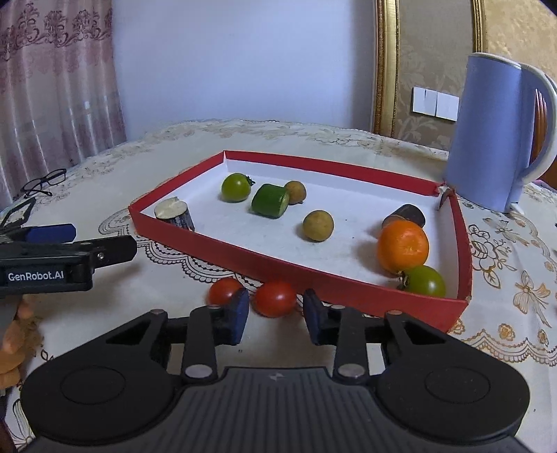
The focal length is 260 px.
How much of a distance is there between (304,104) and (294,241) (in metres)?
0.833

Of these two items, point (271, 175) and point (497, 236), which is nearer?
point (497, 236)

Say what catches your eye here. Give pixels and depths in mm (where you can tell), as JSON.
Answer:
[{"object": "blue kettle", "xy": [497, 136]}, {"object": "red tray", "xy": [195, 240], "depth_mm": 206}, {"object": "green tomato", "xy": [236, 187], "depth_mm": 291}]

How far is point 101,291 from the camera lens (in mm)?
191

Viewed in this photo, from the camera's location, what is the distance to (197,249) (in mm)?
213

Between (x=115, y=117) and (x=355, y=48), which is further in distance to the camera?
(x=115, y=117)

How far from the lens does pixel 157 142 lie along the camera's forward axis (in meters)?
0.601

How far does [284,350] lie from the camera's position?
152 millimetres

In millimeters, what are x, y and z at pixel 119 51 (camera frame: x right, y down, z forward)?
(-802, -927, 910)

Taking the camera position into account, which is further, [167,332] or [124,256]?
[124,256]

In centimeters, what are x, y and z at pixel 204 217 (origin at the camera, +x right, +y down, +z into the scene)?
(-7.8, -1.7, 28.1)

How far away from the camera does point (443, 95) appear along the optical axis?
2.118 ft

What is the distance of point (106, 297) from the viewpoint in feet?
0.609

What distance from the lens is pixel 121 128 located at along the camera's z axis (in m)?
1.146

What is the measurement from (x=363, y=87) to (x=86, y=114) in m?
1.260

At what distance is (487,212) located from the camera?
285 mm

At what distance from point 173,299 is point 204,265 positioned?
0.044 metres

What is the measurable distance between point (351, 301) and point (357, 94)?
899 millimetres
